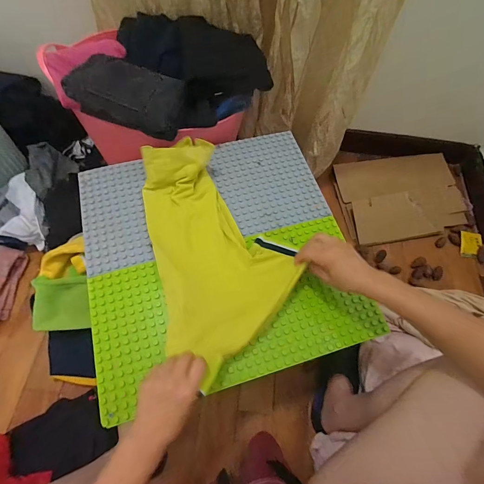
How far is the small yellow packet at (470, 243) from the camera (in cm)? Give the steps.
Endpoints: (470, 232), (470, 257)
Actual size ≈ 8.4 cm
Apparent size = 257 - 232 = 25 px
Focal length ≈ 300 px
Depth = focal length × actual size / apparent size = 300 × 8.4 / 25 = 100.8 cm
